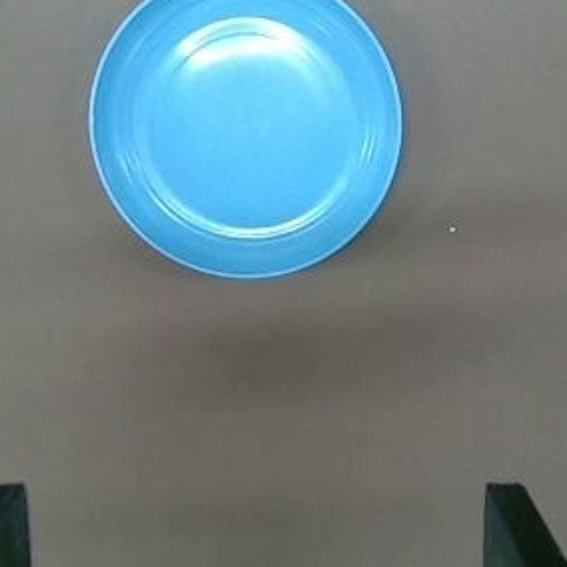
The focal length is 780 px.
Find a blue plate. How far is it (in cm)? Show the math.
Pixel: (246, 118)
Endpoints: (88, 121), (400, 121)
Apparent size = 400 - 88 = 312 px
Physical size ≈ 19.7 cm
Distance from the camera = focal length × physical size / apparent size = 780 × 19.7 / 312 = 49.2 cm
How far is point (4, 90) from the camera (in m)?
0.508
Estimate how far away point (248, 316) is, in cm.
53.6
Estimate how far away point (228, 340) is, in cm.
53.9
